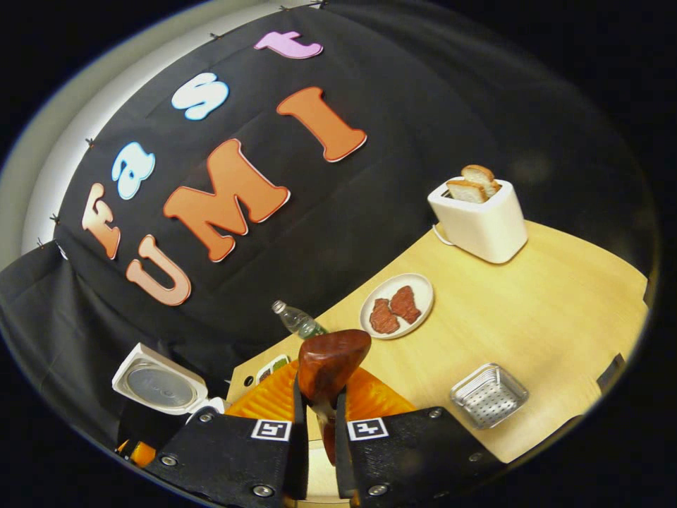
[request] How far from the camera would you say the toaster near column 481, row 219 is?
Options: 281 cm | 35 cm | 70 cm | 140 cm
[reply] 35 cm
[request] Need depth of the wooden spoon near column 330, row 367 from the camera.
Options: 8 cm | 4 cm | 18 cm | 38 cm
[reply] 8 cm
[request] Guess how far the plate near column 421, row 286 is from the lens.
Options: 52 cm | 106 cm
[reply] 52 cm
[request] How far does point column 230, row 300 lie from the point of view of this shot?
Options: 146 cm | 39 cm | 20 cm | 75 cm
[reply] 75 cm
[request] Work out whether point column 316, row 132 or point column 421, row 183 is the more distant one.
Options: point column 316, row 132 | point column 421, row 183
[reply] point column 421, row 183
